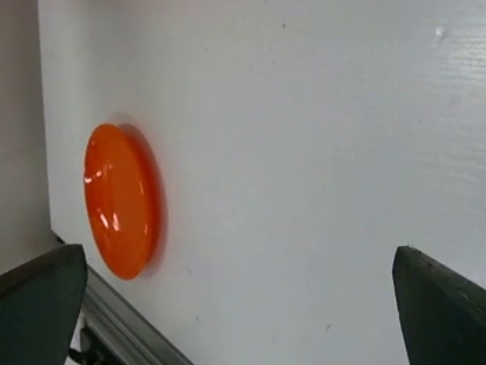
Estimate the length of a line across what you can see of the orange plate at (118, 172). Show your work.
True size: about 14.5 cm
Opposite edges: (112, 125), (131, 278)
Apparent size = sqrt((131 - 112)^2 + (278 - 125)^2) = 154 px
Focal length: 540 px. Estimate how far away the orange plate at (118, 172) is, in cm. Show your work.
Distance = focal length * true size / apparent size = 540 * 14.5 / 154 = 50.8 cm
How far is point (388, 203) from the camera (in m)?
0.27
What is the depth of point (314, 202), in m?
0.32
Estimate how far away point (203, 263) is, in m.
0.43
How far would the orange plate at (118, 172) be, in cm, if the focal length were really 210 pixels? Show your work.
Distance = focal length * true size / apparent size = 210 * 14.5 / 154 = 19.8 cm
